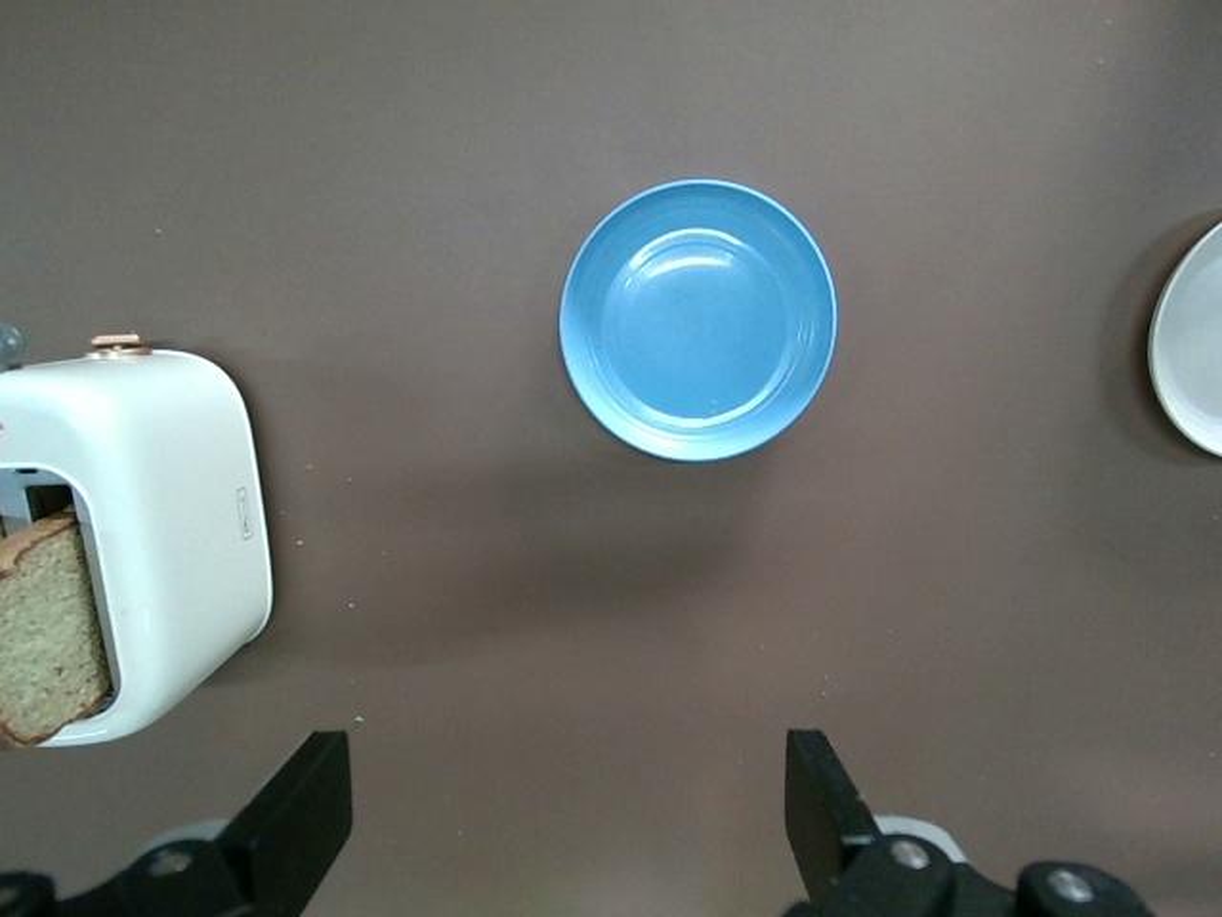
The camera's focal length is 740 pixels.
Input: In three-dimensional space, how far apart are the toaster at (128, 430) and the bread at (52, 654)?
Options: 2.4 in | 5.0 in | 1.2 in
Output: 5.0 in
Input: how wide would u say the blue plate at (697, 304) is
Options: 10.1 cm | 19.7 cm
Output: 19.7 cm
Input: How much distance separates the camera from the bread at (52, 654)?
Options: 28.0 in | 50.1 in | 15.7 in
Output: 15.7 in
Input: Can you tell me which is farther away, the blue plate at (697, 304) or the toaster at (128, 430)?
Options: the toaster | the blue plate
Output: the blue plate
